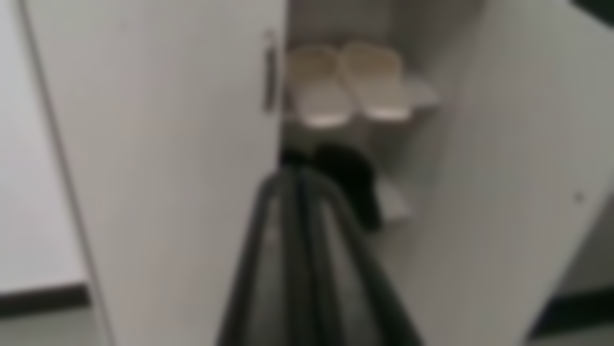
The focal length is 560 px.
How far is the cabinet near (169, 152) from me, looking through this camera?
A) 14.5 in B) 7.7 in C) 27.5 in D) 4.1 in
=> C
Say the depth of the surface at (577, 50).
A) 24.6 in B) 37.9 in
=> A
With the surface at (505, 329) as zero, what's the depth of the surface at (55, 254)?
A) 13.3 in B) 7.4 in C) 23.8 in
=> A
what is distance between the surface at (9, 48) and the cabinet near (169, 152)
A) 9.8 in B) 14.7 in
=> B
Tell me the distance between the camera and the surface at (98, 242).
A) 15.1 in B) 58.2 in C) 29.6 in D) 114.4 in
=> C
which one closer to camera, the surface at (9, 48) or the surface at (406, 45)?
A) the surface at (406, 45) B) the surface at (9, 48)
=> B
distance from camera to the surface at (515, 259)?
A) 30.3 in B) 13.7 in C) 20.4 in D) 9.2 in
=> A
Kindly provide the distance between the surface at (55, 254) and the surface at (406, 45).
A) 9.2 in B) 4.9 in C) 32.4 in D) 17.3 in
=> C
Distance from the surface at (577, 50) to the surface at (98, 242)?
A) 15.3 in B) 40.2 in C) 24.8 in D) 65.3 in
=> C
